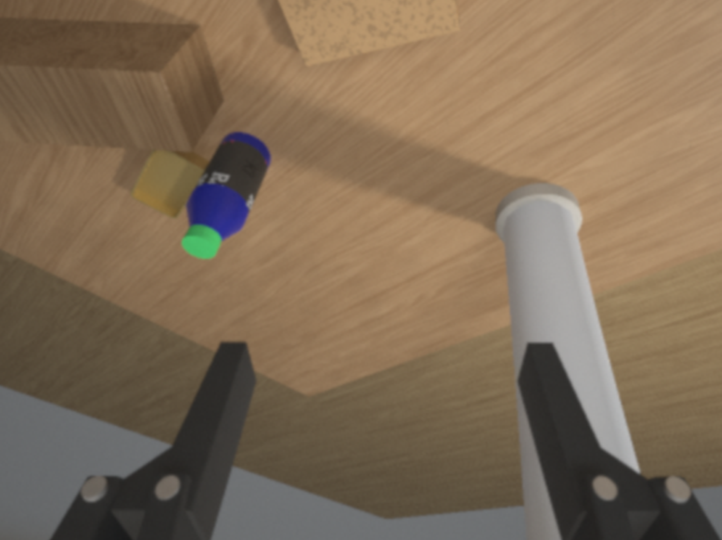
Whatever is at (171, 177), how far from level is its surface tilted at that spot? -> 0 degrees.
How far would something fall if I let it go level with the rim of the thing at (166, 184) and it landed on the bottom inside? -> 0.5 inches.
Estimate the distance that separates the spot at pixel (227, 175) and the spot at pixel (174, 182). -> 5.6 inches.
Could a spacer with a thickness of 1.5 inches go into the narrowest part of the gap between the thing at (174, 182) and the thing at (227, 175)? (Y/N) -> N.
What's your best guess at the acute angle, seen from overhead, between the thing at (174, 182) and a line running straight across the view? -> 54 degrees.
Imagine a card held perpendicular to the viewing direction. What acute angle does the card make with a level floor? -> 52 degrees.
